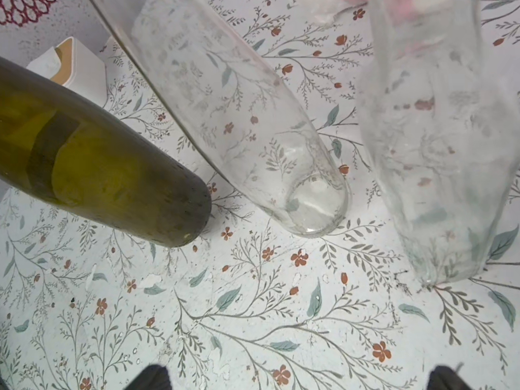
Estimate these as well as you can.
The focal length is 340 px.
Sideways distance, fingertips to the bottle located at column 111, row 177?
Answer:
5 in to the left
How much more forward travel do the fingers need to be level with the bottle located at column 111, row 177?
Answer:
6 in
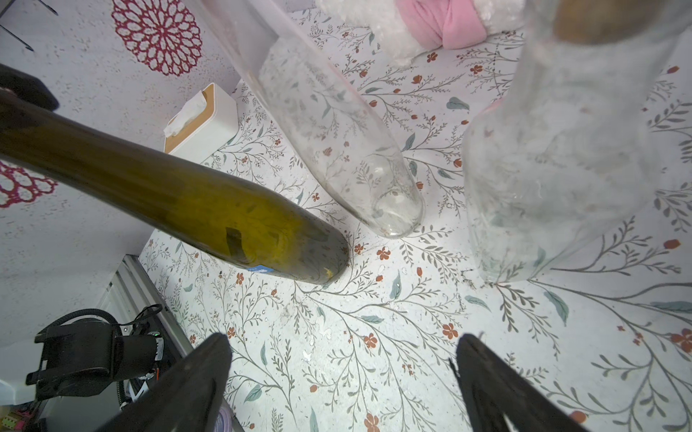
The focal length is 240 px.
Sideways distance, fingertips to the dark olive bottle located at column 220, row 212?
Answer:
4 in to the left
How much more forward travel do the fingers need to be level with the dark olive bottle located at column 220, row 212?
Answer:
4 in
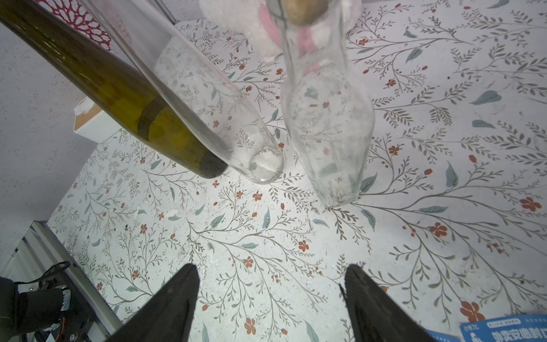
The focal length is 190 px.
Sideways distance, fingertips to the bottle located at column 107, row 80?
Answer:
7 in to the left
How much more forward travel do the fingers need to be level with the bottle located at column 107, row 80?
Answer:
6 in
